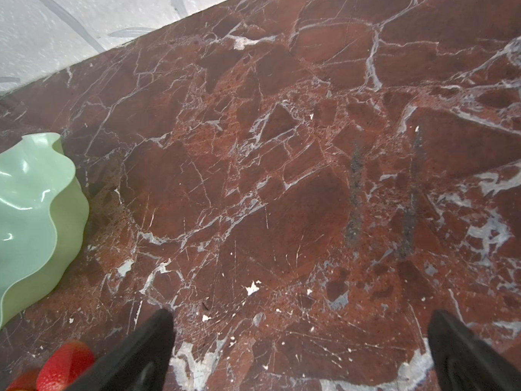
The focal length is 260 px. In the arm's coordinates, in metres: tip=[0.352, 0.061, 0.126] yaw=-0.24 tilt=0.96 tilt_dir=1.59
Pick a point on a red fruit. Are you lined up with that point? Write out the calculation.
Red fruit: pixel (72, 359)
Spot straight below the gripper: (349, 312)
Offset right in the image ≈ -0.215 m
Offset up in the image ≈ -0.031 m
Image right, in the arm's axes = (cos(yaw), sin(yaw)) = (cos(-0.24), sin(-0.24)) = (0.971, -0.238)
Image up, in the arm's axes = (-sin(yaw), cos(yaw)) = (0.238, 0.971)
Move = offset right · image right + offset up · image up = -0.215 · (0.971, -0.238) + (-0.031) · (0.238, 0.971) = (-0.216, 0.021) m
Goal = tip + move = (0.352, 0.061) + (-0.216, 0.021) = (0.136, 0.082) m
Length of the move = √((-0.216)² + 0.021²) = 0.217 m
Lined up (within 0.02 m)? 0.217 ≥ 0.02, so no
